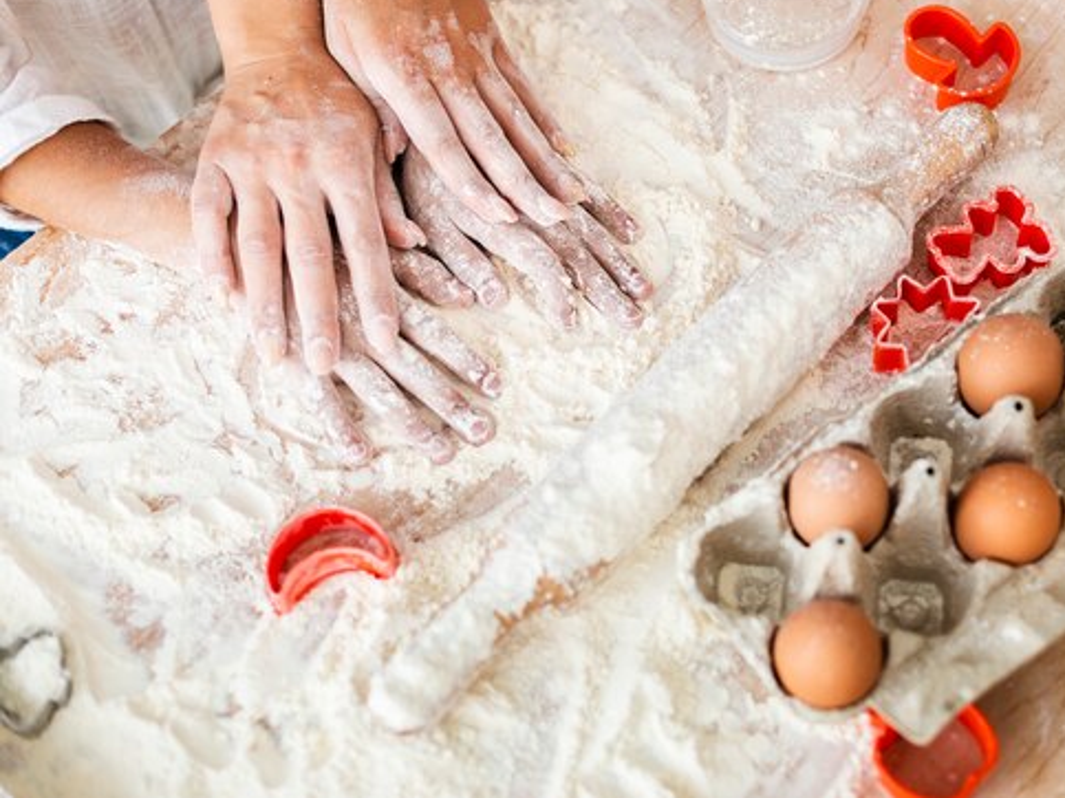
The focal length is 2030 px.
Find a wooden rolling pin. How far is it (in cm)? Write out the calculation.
Pixel: (678, 419)
Edge pixels: (378, 715), (986, 111)
Size in pixels = √((986 - 378)² + (715 - 111)²) = 857 px
True size ≈ 39.3 cm
Distance = focal length × true size / size in pixels = 2030 × 39.3 / 857 = 93.1 cm
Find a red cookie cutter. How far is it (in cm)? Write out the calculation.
Pixel: (325, 552)
Edge pixels: (265, 572), (384, 532)
Size in pixels = √((384 - 265)² + (572 - 532)²) = 126 px
True size ≈ 5.7 cm
Distance = focal length × true size / size in pixels = 2030 × 5.7 / 126 = 91.8 cm
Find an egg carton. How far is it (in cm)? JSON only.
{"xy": [931, 470], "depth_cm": 87.4}
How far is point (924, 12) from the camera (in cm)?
107.6
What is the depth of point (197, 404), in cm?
97.0
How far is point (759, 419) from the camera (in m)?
0.967
